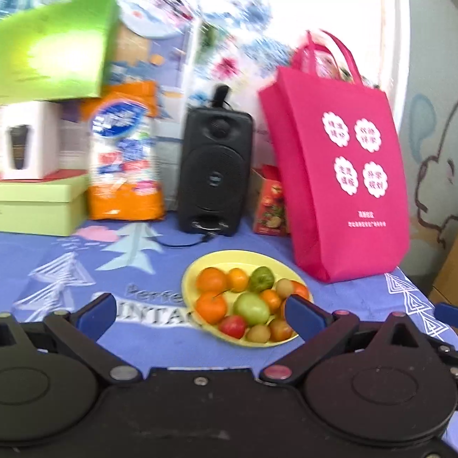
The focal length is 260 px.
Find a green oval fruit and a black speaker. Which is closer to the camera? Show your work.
Green oval fruit: at (261, 280), depth ~ 34.2 cm
Black speaker: at (218, 135), depth ~ 42.3 cm
Compare the depths: 34.2 < 42.3
Closer to the camera: green oval fruit
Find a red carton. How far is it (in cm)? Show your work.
Location: (265, 199)
Opposite edges: (259, 168), (269, 234)
Size in the image = sqrt((269 - 259)**2 + (234 - 168)**2) = 67 px
Physical size ~ 13.4 cm
Distance from the camera = focal length * physical size / size in the image = 260 * 13.4 / 67 = 52.0 cm
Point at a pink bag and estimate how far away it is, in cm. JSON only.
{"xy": [333, 134], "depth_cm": 42.9}
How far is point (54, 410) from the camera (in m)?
0.039
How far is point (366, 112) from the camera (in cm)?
44.2
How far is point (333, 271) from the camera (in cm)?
37.7
